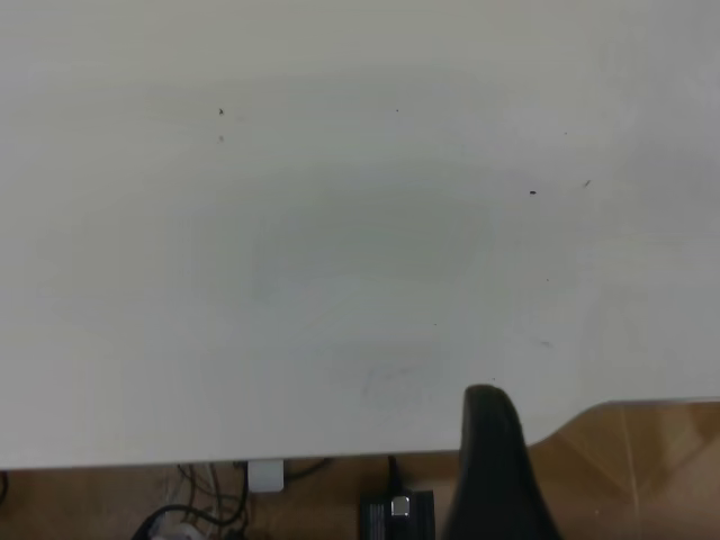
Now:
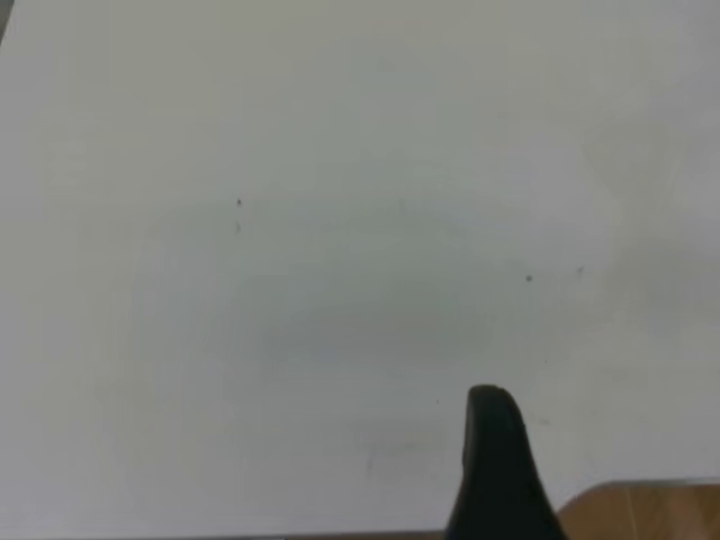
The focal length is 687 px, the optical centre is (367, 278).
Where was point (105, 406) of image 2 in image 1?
[92, 337]
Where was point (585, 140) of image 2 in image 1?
[594, 37]
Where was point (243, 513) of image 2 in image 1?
[240, 441]
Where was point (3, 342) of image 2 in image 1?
out of view
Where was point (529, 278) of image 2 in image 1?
[531, 192]
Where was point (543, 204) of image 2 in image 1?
[548, 111]
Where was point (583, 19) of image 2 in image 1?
out of view
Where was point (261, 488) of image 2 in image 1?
[257, 416]
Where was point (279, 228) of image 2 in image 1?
[264, 144]
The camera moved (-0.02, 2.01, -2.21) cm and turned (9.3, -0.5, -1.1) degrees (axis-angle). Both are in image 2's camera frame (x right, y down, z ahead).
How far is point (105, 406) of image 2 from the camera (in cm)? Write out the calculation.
Match in image 1: (92, 337)
Lens distortion: small
Corrected for the turn = (92, 337) rotated by (-9.3, 0.5, 1.1) degrees = (89, 446)
Shift in y = 446 - 406 = 40 px
Pixels from centre = 446 - 278 = 168 px
Depth = (focal length * move down - pixels from centre * move ahead) / shift = (687 * 2.01 - 168 * (-2.21)) / 40 = (1380.87 - (-371.28)) / 40 = 1752.15 / 40 = 43.8 cm
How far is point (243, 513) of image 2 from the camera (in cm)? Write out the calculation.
Match in image 1: (240, 441)
Lens distortion: small
Corrected for the turn = (240, 441) rotated by (-9.3, 0.5, 1.1) degrees = (235, 562)
Shift in y = 562 - 513 = 49 px
Pixels from centre = 562 - 278 = 284 px
Depth = (focal length * move down - pixels from centre * move ahead) / shift = (687 * 2.01 - 284 * (-2.21)) / 49 = (1380.87 - (-627.64)) / 49 = 2008.51 / 49 = 41.0 cm
